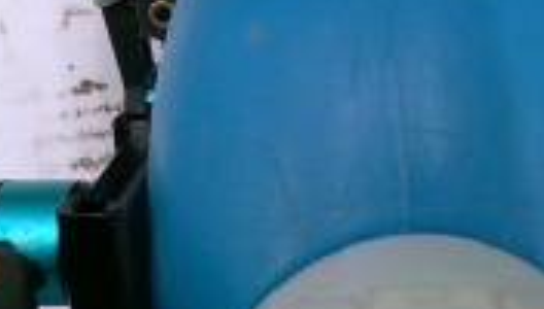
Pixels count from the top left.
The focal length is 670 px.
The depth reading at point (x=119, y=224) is 3.2 inches.
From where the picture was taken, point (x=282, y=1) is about 2.9 inches away.
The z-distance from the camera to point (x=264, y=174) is 2.8 inches.
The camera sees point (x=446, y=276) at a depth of 2.4 inches.
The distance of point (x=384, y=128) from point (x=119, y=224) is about 1.3 inches.
